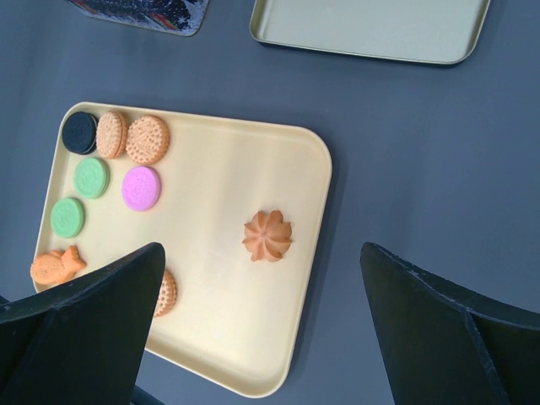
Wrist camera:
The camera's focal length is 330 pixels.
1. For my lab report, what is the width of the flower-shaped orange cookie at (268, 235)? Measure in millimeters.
About 38 mm.
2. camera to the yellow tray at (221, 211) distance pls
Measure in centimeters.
About 29.4 cm.
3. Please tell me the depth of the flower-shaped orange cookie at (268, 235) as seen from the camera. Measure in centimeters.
About 26.7 cm.
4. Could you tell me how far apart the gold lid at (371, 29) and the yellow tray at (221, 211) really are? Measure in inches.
About 7.6 in.
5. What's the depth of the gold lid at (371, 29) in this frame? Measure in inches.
About 10.1 in.
